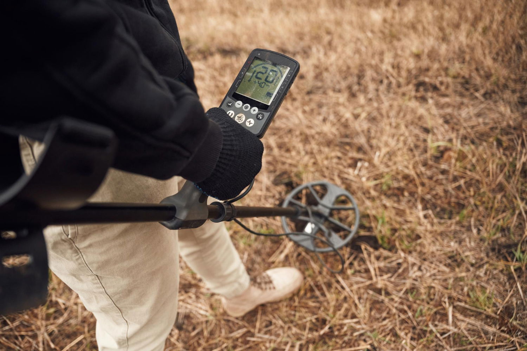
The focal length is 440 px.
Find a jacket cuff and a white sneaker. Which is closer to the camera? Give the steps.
Jacket cuff: pixel (205, 156), depth ≈ 57.9 cm
White sneaker: pixel (265, 290), depth ≈ 107.2 cm
Depths: 57.9 < 107.2
Closer to the camera: jacket cuff
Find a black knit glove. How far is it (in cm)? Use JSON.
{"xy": [233, 159], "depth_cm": 62.9}
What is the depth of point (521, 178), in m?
1.136
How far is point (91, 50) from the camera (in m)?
0.450
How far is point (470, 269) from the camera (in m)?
1.048
